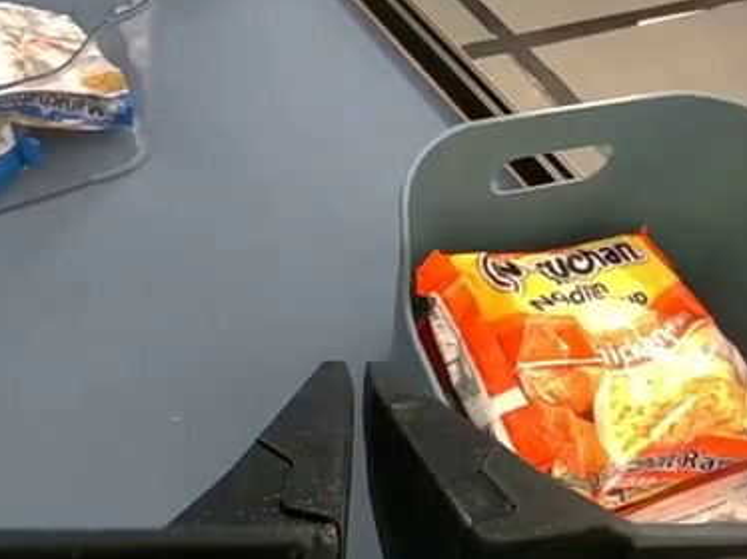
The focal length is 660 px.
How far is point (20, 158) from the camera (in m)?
0.359
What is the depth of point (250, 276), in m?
0.347
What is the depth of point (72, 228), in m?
0.354
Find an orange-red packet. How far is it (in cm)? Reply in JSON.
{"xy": [646, 412], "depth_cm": 23.5}
